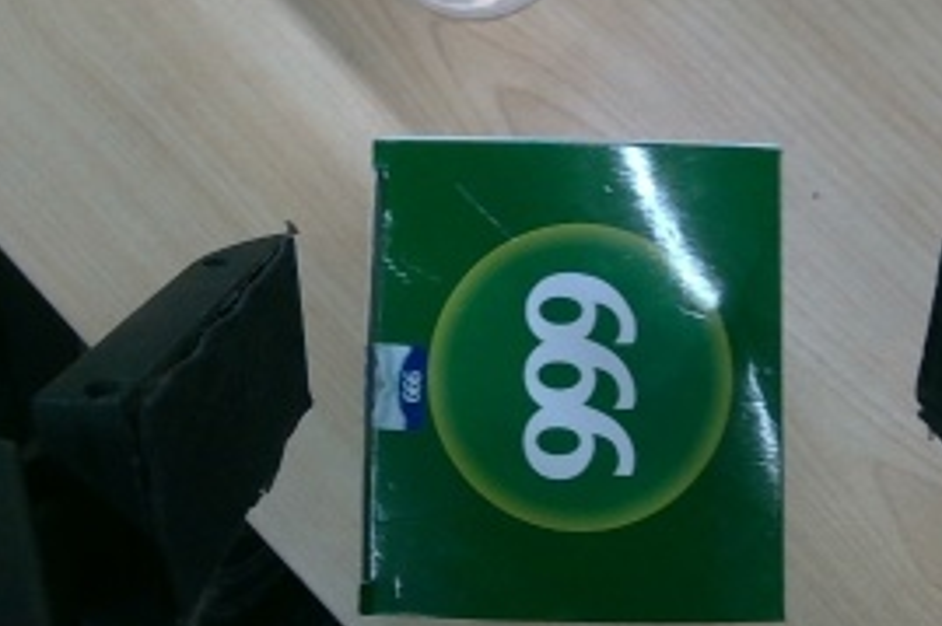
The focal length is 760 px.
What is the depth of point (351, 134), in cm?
21.7
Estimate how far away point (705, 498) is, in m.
0.14
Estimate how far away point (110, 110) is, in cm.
21.8
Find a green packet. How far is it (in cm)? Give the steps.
Location: (576, 421)
Edge pixels: (370, 377), (780, 385)
Span in pixels = sqrt((780 - 370)^2 + (385 - 377)^2) = 410 px
True span: about 7.3 cm
Distance = focal length * true span / span in pixels = 760 * 7.3 / 410 = 13.5 cm
